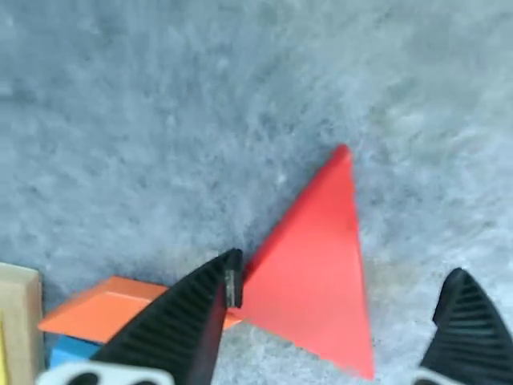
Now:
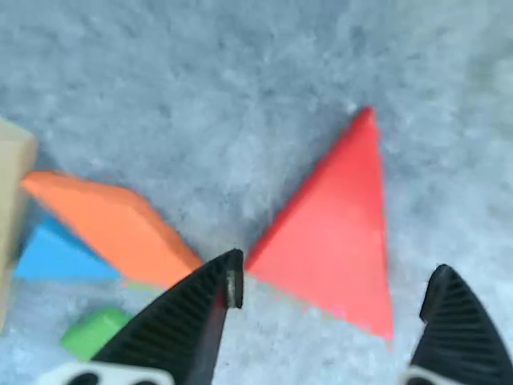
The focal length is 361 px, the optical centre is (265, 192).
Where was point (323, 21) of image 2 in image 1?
[236, 122]
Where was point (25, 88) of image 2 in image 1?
[21, 235]
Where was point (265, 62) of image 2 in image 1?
[202, 164]
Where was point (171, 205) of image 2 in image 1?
hidden
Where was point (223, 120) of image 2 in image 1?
[185, 217]
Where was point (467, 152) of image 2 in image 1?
[401, 187]
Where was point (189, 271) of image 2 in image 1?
hidden
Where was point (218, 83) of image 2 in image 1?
[171, 190]
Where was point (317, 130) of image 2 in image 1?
[265, 204]
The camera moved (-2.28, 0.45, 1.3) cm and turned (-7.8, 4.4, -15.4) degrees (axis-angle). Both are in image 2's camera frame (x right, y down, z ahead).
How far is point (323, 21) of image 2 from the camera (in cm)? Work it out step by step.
In image 1: (236, 122)
Lens distortion: small
Without the rotation = (236, 122) rotated by (7.8, -4.4, 15.4) degrees = (234, 60)
Parallax in x = 234 - 323 = -89 px
Pixels from centre = 234 - 265 = -31 px
Depth = (focal length · move right - pixels from centre · move ahead) / parallax = (361 · (-2.28) - (-31) · 1.3) / (-89) = (-823.08 - (-40.3)) / (-89) = -782.78 / (-89) = 8.8 cm
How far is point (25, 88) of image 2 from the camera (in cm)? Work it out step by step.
In image 1: (21, 235)
Lens distortion: small
Without the rotation = (21, 235) rotated by (7.8, -4.4, 15.4) degrees = (-19, 113)
Parallax in x = -19 - 25 = -44 px
Pixels from centre = -19 - 265 = -284 px
Depth = (focal length · move right - pixels from centre · move ahead) / parallax = (361 · (-2.28) - (-284) · 1.3) / (-44) = (-823.08 - (-369.2)) / (-44) = -453.88 / (-44) = 10.3 cm
